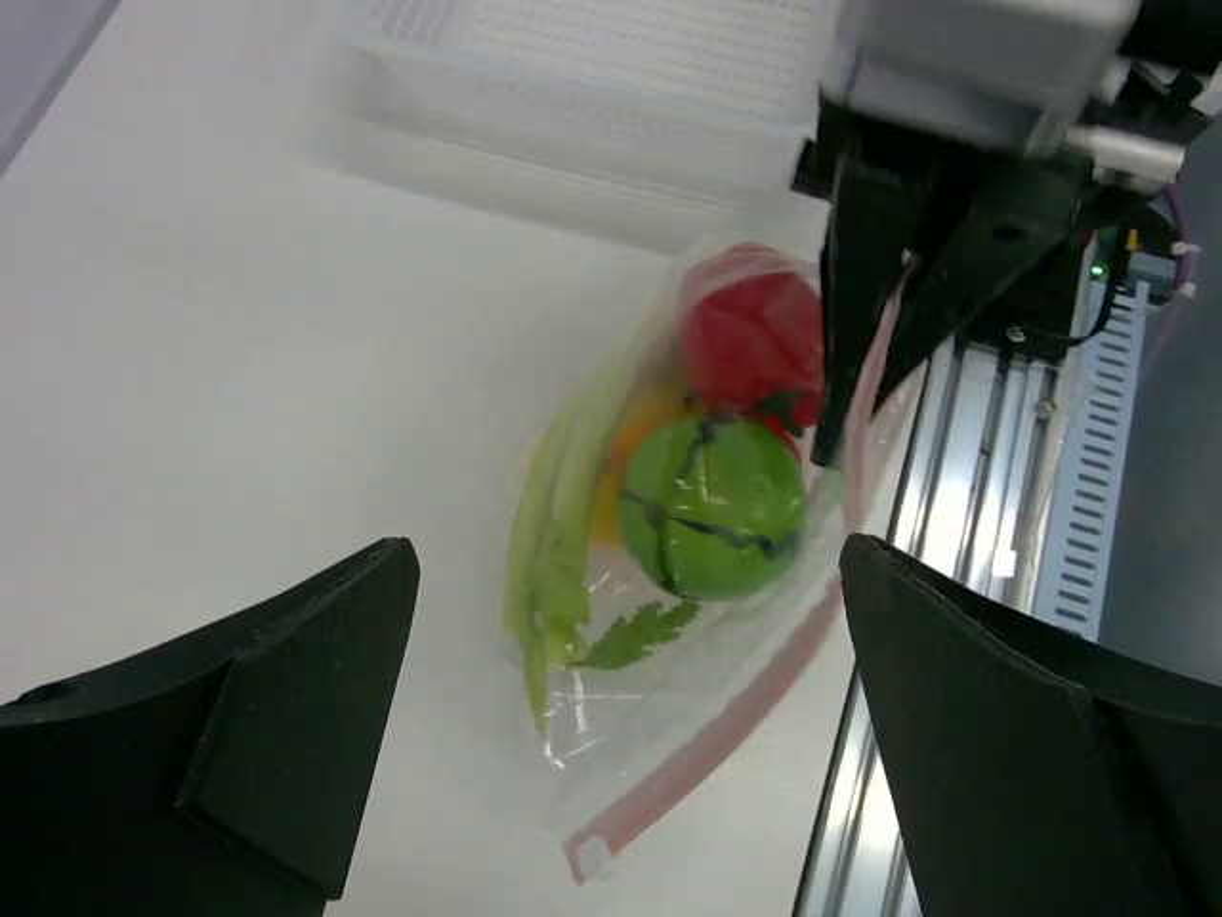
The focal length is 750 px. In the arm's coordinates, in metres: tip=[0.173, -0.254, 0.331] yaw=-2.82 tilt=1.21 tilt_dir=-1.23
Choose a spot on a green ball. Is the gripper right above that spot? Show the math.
Green ball: pixel (711, 495)
Where the gripper would land: (657, 667)
Offset right in the image ≈ 0.027 m
Offset up in the image ≈ 0.058 m
Image right, in the arm's axes = (cos(yaw), sin(yaw)) = (cos(-2.82), sin(-2.82)) = (-0.949, -0.316)
Image up, in the arm's axes = (-sin(yaw), cos(yaw)) = (0.316, -0.949)
Move = offset right · image right + offset up · image up = 0.027 · (-0.949, -0.316) + 0.058 · (0.316, -0.949) = (-0.007, -0.064) m
Goal = tip + move = (0.173, -0.254) + (-0.007, -0.064) = (0.166, -0.318) m
Length of the move = √((-0.007)² + (-0.064)²) = 0.064 m
Lined up (within 0.02 m)? 0.064 ≥ 0.02, so no
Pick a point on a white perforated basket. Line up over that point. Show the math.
White perforated basket: pixel (499, 75)
Where the gripper would land: (657, 667)
Offset right in the image ≈ -0.090 m
Offset up in the image ≈ 0.340 m
Image right, in the arm's axes = (cos(yaw), sin(yaw)) = (cos(-2.82), sin(-2.82)) = (-0.949, -0.316)
Image up, in the arm's axes = (-sin(yaw), cos(yaw)) = (0.316, -0.949)
Move = offset right · image right + offset up · image up = -0.090 · (-0.949, -0.316) + 0.340 · (0.316, -0.949) = (0.193, -0.294) m
Goal = tip + move = (0.173, -0.254) + (0.193, -0.294) = (0.366, -0.548) m
Length of the move = √(0.193² + (-0.294)²) = 0.352 m
Lined up already (within 0.02 m)? 0.352 ≥ 0.02, so no
